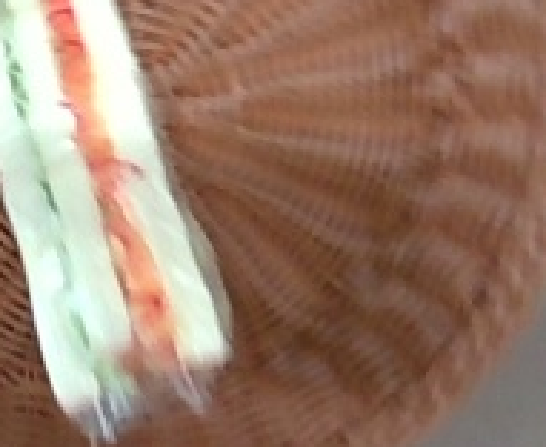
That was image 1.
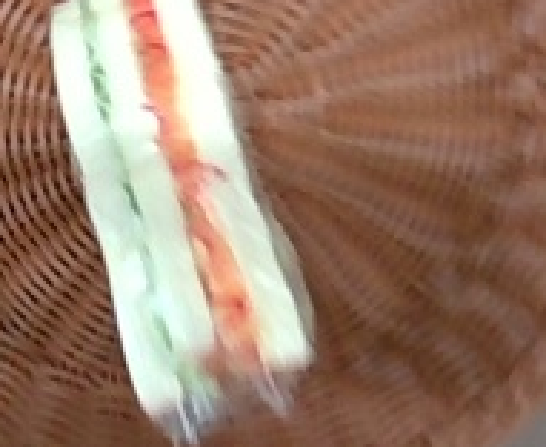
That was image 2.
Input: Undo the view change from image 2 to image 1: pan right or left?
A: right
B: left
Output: B
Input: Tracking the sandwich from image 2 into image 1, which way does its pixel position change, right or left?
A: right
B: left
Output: B
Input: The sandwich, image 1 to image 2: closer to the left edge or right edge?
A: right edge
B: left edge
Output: A
